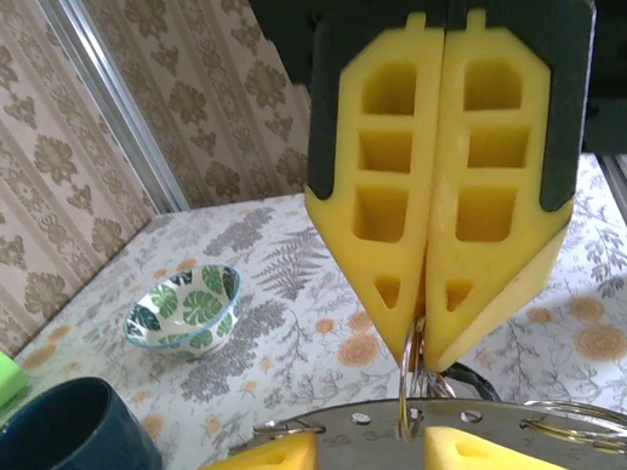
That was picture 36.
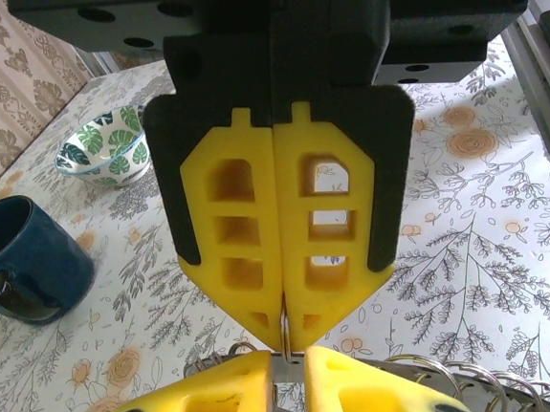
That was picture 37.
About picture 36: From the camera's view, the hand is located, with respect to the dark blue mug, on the right.
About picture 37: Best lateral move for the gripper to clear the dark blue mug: right.
